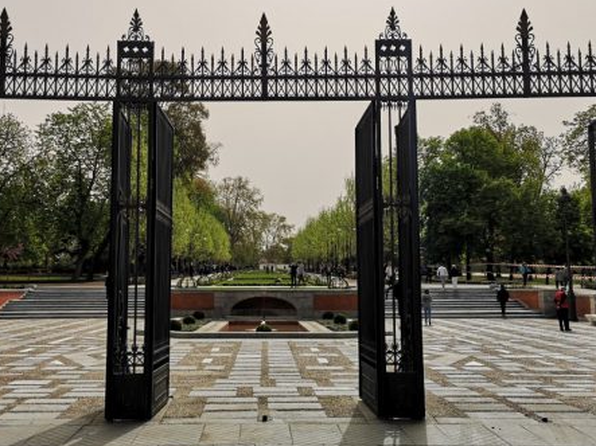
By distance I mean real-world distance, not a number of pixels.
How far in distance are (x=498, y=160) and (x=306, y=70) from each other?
4739cm

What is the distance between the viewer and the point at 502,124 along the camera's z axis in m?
58.7

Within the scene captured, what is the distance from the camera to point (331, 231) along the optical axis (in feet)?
192

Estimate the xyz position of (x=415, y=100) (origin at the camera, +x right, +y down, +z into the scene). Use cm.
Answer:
(165, -175, 897)

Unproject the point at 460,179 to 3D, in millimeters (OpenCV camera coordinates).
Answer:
(13044, -3539, 51243)

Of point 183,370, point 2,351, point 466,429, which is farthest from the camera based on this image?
point 2,351

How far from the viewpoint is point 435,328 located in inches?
943

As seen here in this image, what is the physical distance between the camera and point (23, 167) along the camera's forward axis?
41.3m

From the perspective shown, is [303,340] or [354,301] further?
[354,301]

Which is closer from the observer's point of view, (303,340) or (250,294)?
(303,340)

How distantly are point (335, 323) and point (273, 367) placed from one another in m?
10.8

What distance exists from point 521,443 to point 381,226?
10.0ft

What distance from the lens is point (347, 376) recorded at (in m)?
12.3

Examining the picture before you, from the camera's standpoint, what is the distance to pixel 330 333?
20.5 m

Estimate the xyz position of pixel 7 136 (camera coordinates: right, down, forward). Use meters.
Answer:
(-19.94, -5.97, 41.16)

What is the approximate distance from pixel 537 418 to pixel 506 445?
5.58ft

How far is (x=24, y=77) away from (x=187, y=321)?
16.6 meters

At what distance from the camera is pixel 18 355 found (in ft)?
49.8

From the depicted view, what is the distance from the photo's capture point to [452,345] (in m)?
18.2

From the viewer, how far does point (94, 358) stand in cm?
1477

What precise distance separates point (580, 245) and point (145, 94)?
48304 mm

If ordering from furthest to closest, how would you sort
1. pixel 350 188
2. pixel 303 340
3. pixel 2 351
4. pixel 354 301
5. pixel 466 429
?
pixel 350 188, pixel 354 301, pixel 303 340, pixel 2 351, pixel 466 429

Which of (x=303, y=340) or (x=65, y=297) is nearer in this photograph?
(x=303, y=340)
